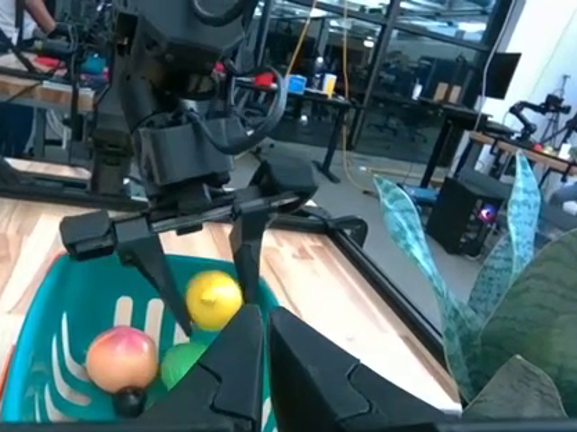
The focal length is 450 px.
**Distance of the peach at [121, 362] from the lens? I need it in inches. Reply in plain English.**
Relative to the camera, the peach at [121, 362] sits at a depth of 15.4 inches.

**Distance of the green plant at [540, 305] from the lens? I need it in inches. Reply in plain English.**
Relative to the camera, the green plant at [540, 305] sits at a depth of 9.0 inches.

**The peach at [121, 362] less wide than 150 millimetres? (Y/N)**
Y

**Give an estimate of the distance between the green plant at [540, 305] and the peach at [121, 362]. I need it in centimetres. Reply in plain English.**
The Euclidean distance from the green plant at [540, 305] to the peach at [121, 362] measures 30.8 centimetres.

